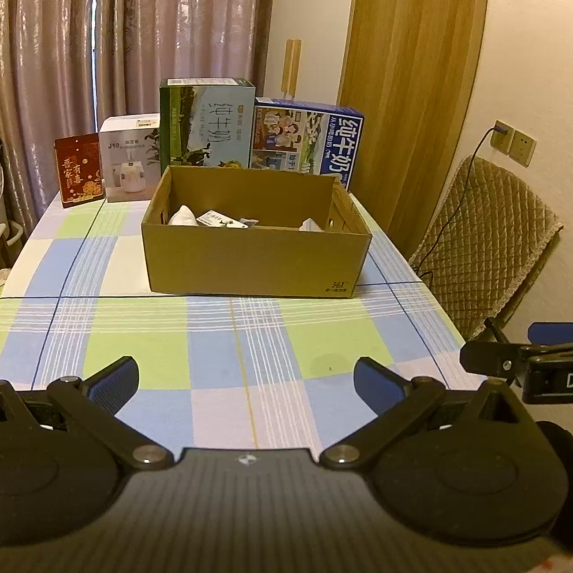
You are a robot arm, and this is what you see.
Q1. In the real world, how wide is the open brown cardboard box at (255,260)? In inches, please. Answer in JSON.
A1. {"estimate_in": 13.0}

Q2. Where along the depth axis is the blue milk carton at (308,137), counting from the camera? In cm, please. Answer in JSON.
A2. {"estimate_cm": 73.3}

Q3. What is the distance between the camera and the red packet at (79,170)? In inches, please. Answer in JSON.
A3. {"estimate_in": 25.6}

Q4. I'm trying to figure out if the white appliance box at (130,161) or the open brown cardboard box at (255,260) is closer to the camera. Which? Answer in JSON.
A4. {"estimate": "open brown cardboard box"}

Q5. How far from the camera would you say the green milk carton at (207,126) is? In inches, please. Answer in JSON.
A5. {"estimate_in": 25.5}

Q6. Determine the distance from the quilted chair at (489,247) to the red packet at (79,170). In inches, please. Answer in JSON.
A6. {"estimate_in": 43.7}

